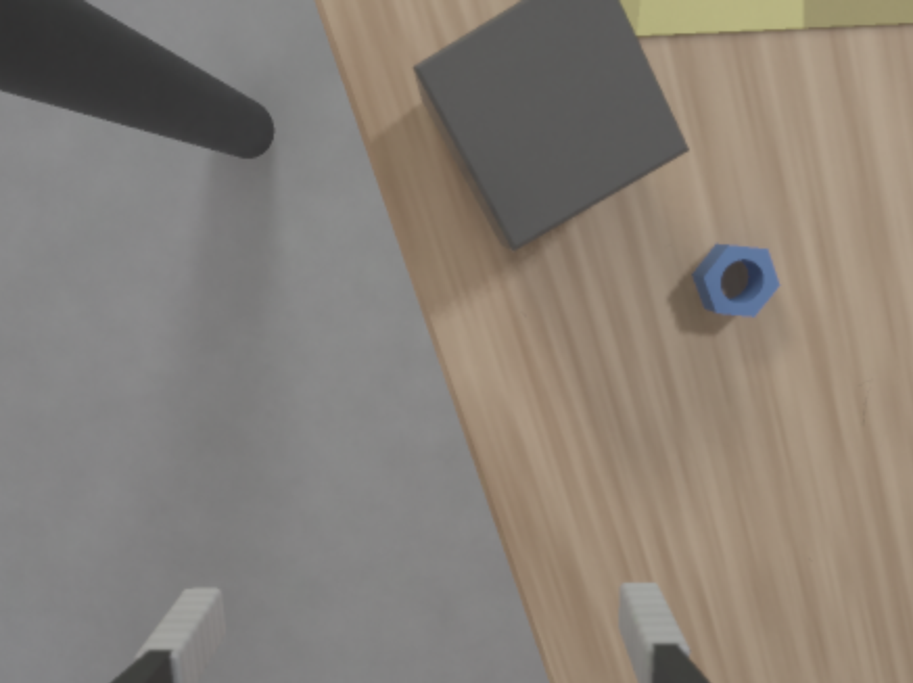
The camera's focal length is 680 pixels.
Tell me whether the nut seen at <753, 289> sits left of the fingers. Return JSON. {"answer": false}
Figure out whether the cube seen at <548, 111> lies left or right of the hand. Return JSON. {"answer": "right"}
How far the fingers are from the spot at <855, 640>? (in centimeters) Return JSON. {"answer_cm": 18.0}
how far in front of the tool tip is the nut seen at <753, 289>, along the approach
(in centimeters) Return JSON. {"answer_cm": 8.4}
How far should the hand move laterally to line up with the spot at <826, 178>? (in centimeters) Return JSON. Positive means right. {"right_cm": 11.2}
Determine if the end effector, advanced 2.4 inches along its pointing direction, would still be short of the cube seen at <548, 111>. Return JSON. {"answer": false}
